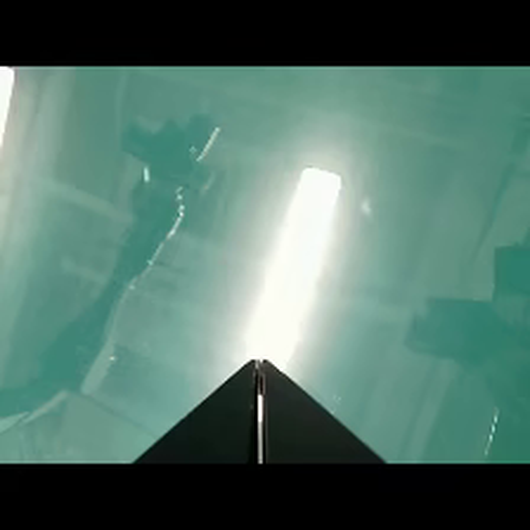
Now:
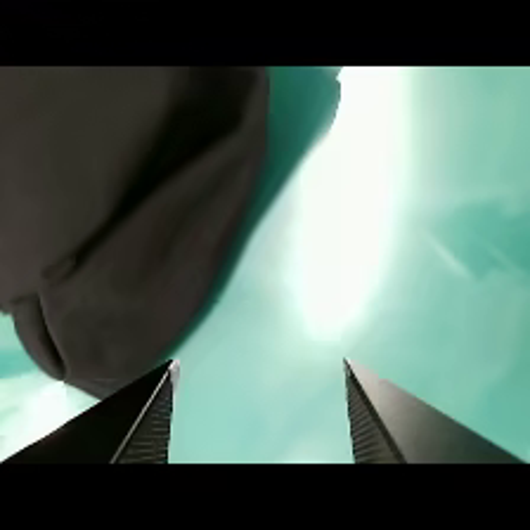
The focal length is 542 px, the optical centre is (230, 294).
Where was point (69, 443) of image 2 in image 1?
on the gripper
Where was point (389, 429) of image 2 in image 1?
on the gripper
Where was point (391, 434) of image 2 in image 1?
on the gripper
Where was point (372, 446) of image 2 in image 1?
on the gripper
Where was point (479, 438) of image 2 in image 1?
on the gripper
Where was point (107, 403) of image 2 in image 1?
on the gripper
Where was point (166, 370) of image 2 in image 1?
on the gripper
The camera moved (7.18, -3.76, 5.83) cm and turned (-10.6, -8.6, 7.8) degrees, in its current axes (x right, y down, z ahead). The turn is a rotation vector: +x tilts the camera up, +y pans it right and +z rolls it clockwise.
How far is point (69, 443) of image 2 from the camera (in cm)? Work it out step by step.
In image 1: it moves with the camera, so can't triangulate
Depth ≈ 11.2 cm
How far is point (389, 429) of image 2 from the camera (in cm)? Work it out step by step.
In image 1: it moves with the camera, so can't triangulate
Depth ≈ 12.2 cm
